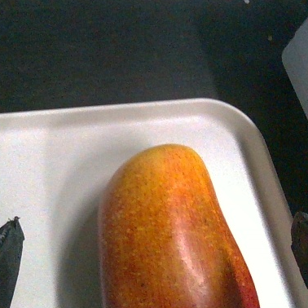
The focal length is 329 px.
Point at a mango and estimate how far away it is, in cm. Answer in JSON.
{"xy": [175, 251], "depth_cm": 11.4}
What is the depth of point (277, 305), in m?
0.160
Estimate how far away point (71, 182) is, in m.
0.178
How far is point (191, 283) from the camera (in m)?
0.109
